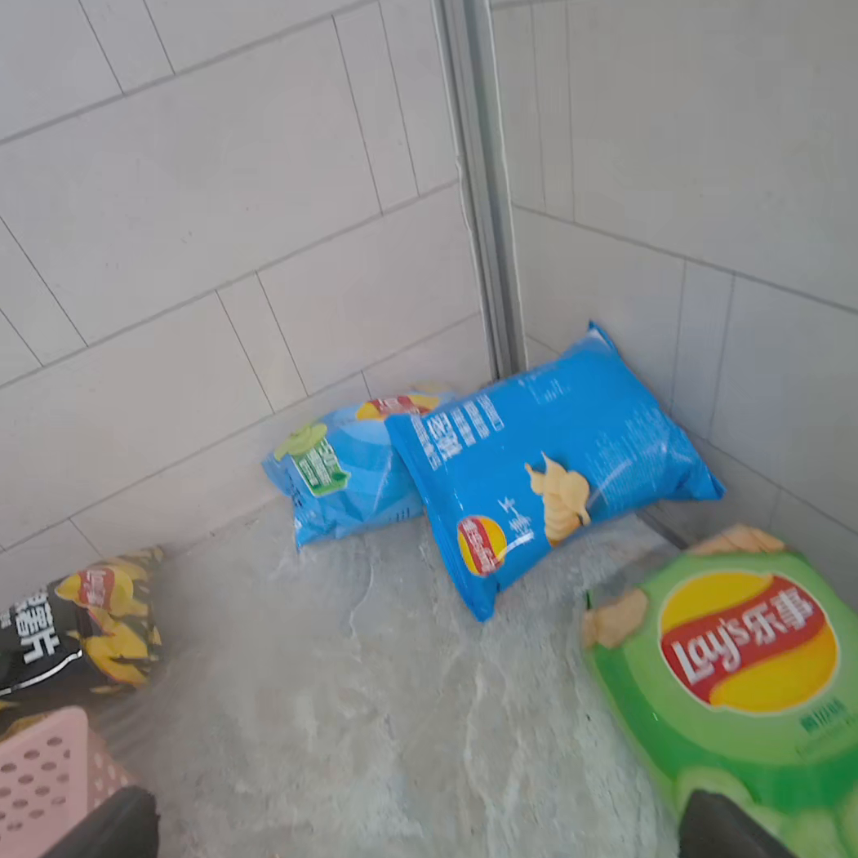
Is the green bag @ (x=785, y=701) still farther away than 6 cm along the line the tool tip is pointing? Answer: yes
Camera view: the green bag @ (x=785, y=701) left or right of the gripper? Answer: right
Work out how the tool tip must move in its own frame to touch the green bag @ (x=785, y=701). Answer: right: 16.7 cm; down: 10.1 cm; forward: 12.5 cm
